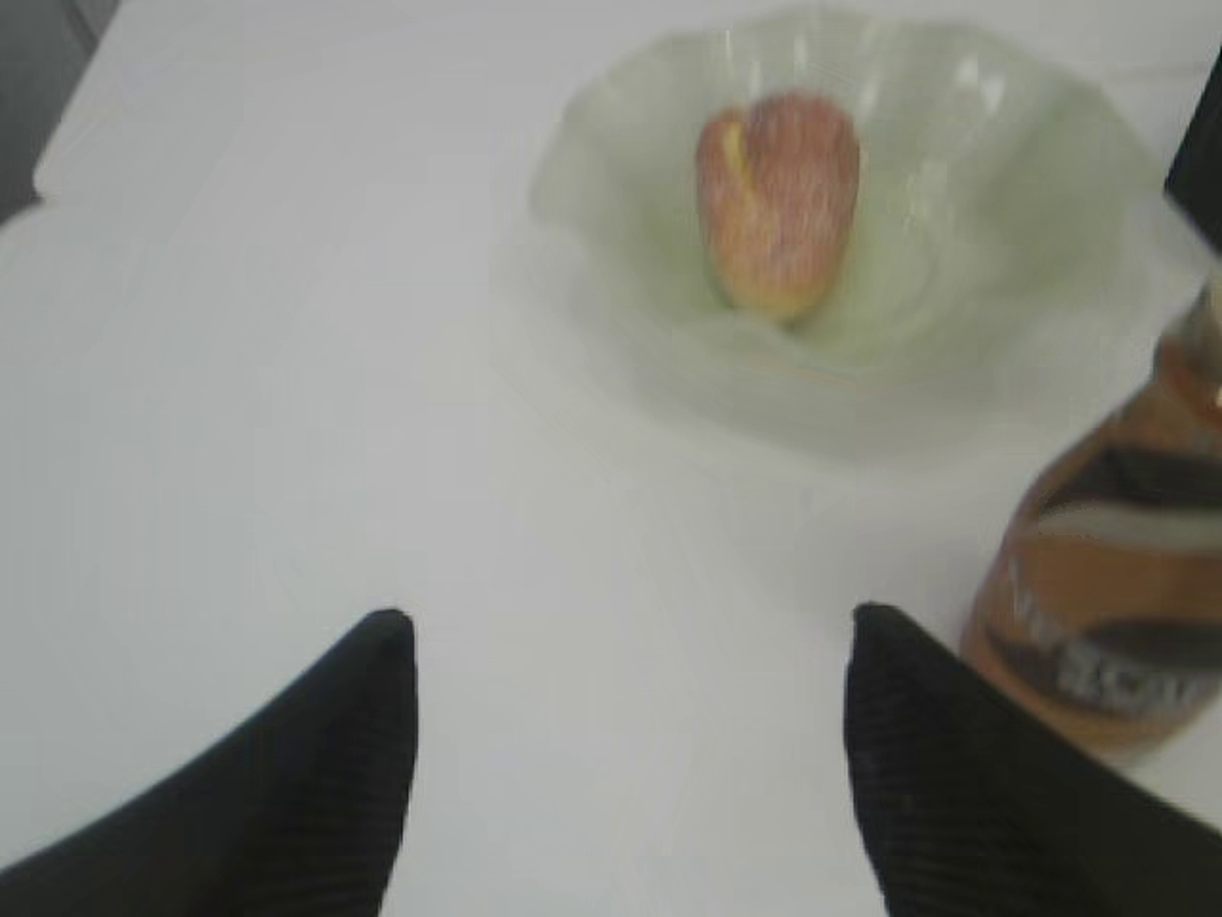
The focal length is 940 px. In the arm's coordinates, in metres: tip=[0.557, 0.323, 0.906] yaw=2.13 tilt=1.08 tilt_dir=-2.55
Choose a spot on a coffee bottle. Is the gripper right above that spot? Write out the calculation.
Coffee bottle: at (1096, 612)
Going straight down, the gripper lands: below the image
Gap right in the image ≈ 0.094 m
Gap up in the image ≈ 0.045 m
Image right, in the arm's axes = (cos(yaw), sin(yaw)) = (cos(2.13), sin(2.13)) = (-0.531, 0.848)
Image up, in the arm's axes = (-sin(yaw), cos(yaw)) = (-0.848, -0.531)
Move = gap right · image right + gap up · image up = 0.094 · (-0.531, 0.848) + 0.045 · (-0.848, -0.531) = (-0.088, 0.056) m
New position = tip + move = (0.557, 0.323) + (-0.088, 0.056) = (0.469, 0.379) m
Length of the move = √((-0.088)² + 0.056²) = 0.104 m
Lined up (within 0.02 m)? 0.104 ≥ 0.02, so no
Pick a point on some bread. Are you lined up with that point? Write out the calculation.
Bread: at (778, 163)
Going straight down, the gripper lands: below the image
Gap right in the image ≈ 0.052 m
Gap up in the image ≈ 0.246 m
Image right, in the arm's axes = (cos(yaw), sin(yaw)) = (cos(2.13), sin(2.13)) = (-0.531, 0.848)
Image up, in the arm's axes = (-sin(yaw), cos(yaw)) = (-0.848, -0.531)
Move = gap right · image right + gap up · image up = 0.052 · (-0.531, 0.848) + 0.246 · (-0.848, -0.531) = (-0.236, -0.087) m
New position = tip + move = (0.557, 0.323) + (-0.236, -0.087) = (0.321, 0.236) m
Length of the move = √((-0.236)² + (-0.087)²) = 0.252 m
Lined up (within 0.02 m)? 0.252 ≥ 0.02, so no
